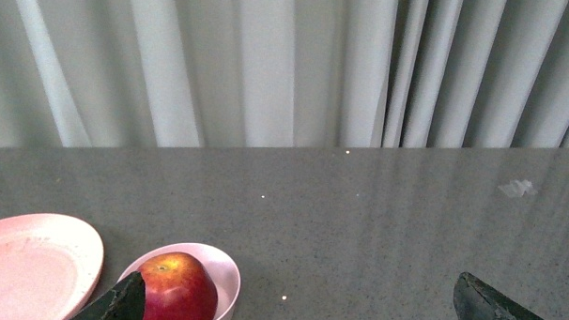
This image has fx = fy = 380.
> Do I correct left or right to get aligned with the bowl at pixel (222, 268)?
left
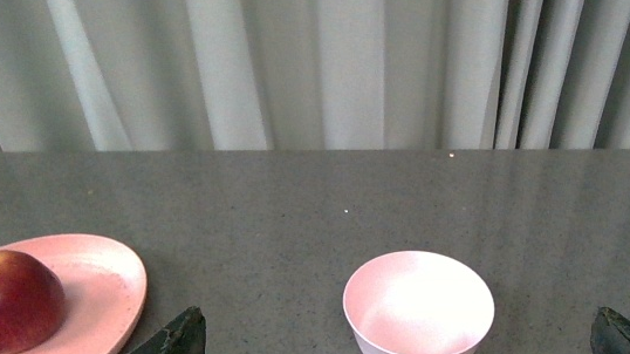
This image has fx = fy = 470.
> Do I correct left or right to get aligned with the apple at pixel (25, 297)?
left
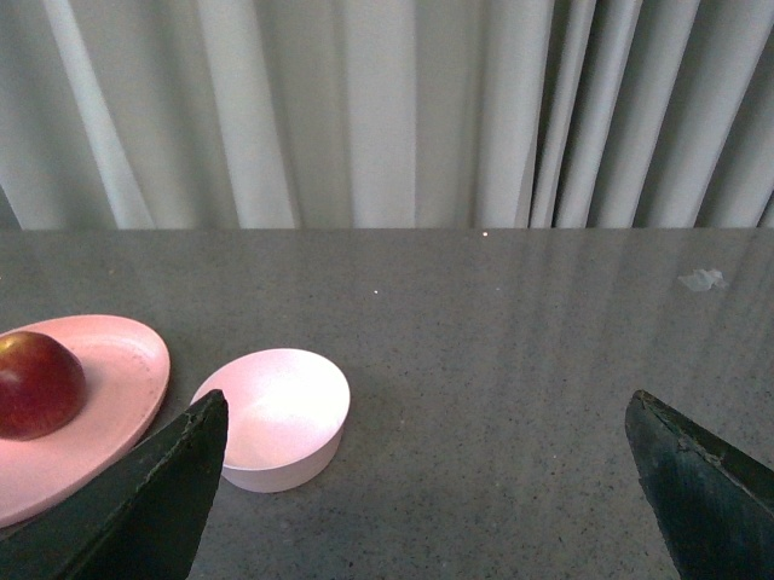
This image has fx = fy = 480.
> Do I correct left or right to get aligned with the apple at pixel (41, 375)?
left
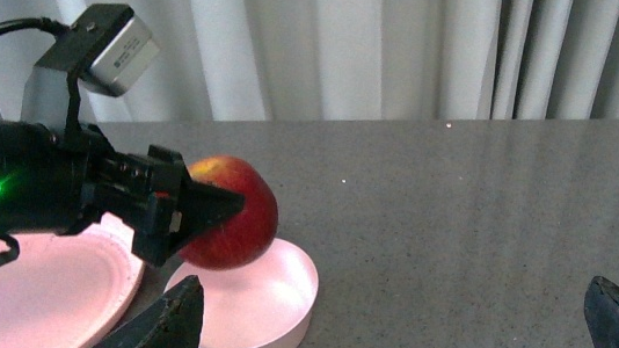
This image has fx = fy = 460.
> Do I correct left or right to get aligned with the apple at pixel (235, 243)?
left
